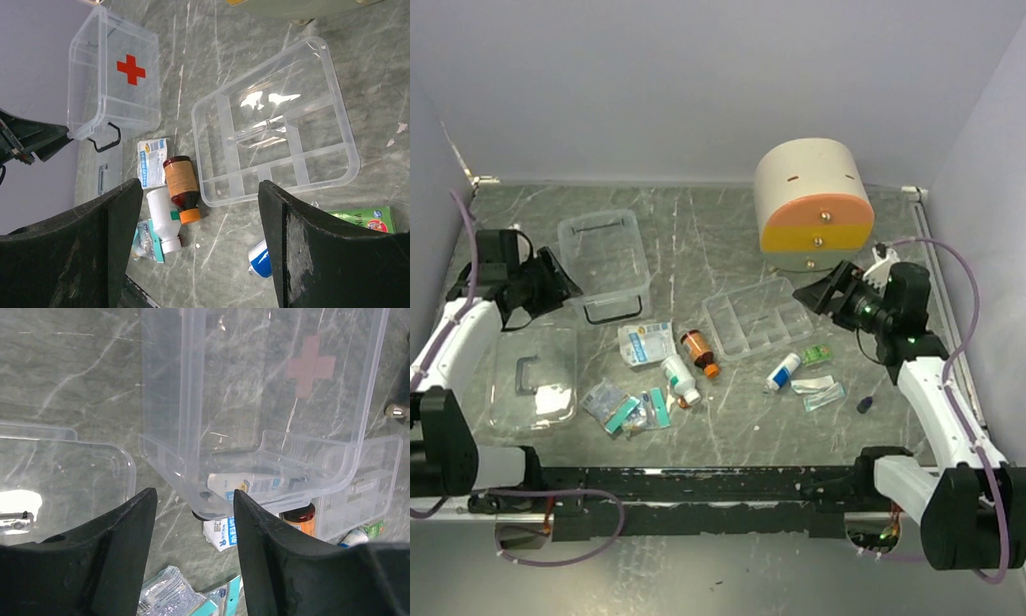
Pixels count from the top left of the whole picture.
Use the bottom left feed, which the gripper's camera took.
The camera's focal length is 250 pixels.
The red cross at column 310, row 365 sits 270 mm from the gripper's fingertips.
